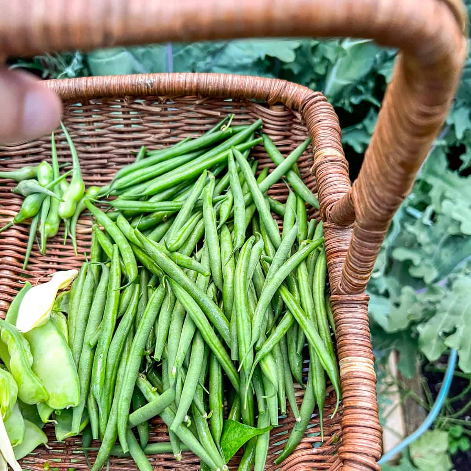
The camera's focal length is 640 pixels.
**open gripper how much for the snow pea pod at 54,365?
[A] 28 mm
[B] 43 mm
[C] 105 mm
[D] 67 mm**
[A]

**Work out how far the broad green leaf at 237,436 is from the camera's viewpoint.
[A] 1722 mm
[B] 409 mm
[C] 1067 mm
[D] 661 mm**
[B]

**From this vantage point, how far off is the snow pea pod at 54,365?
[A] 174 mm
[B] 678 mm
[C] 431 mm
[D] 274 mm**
[C]

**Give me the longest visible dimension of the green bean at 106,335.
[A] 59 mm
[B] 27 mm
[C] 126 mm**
[C]

